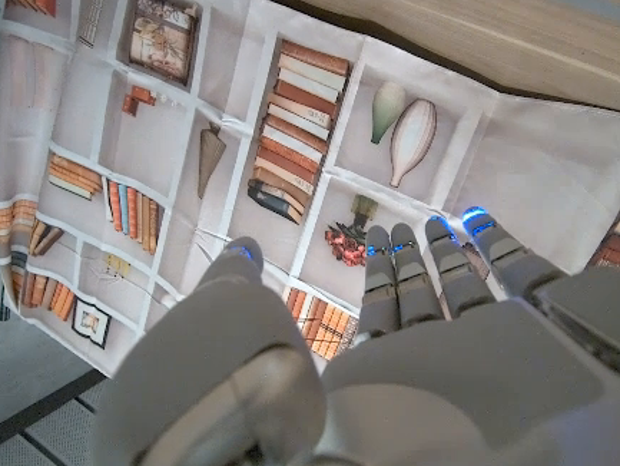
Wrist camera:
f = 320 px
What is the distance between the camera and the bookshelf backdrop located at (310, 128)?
approx. 52.9 cm
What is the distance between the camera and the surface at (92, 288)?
approx. 79.6 cm
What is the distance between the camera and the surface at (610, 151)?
approx. 35.2 cm
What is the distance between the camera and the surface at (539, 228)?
approx. 40.5 cm
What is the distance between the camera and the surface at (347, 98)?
approx. 48.5 cm
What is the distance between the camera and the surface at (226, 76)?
approx. 58.5 cm
